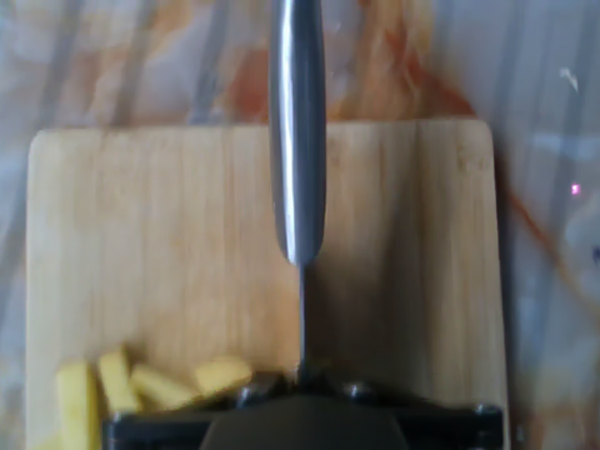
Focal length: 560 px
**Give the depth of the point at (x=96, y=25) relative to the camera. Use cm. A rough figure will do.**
31 centimeters

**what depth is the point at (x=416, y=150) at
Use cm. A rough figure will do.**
29 centimeters

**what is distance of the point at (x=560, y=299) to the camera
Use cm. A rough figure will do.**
30 centimeters

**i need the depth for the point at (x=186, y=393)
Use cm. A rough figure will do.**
28 centimeters

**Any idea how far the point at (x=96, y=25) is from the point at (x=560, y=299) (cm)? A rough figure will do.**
29 centimeters

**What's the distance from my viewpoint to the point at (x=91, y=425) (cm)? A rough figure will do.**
27 centimeters

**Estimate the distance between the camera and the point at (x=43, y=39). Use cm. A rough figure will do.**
31 centimeters

